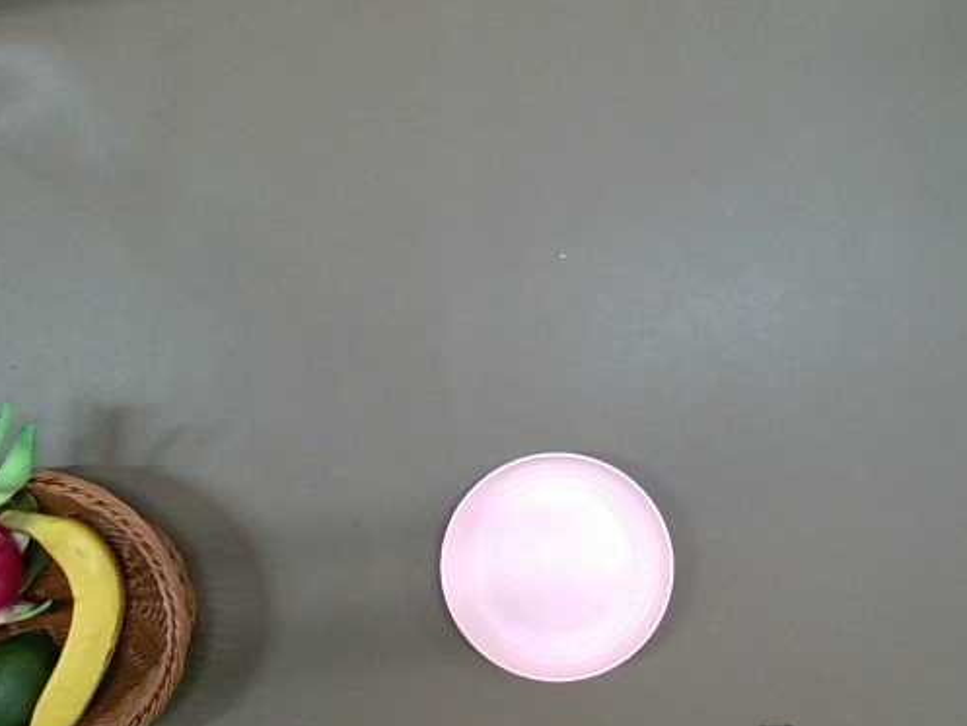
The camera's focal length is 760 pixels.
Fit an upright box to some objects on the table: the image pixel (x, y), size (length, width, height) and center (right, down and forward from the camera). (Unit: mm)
1. pink plate: [557, 567], [194, 190, 20], [63, 175, 635] mm

